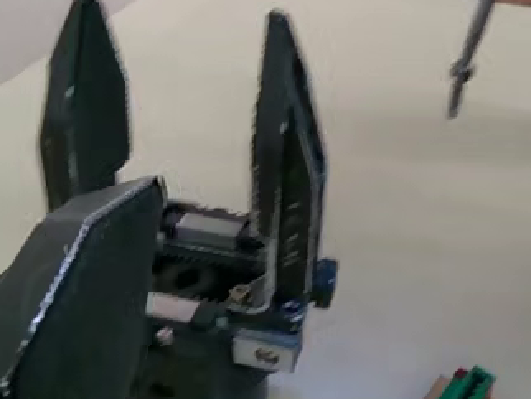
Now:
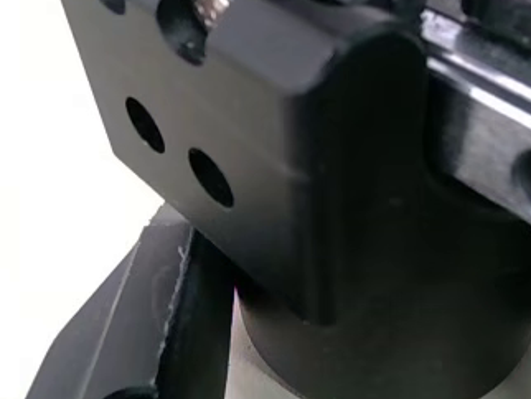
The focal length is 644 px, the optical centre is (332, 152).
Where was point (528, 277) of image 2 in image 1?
out of view
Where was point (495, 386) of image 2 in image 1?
out of view
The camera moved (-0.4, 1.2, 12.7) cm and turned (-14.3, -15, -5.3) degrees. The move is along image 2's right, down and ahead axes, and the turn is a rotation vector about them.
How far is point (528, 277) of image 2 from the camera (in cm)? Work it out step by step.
Match in image 1: out of view, so can't triangulate
Depth by eye ≈ 6.9 cm
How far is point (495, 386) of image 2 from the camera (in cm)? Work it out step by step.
Match in image 1: out of view, so can't triangulate
Depth by eye ≈ 8.9 cm
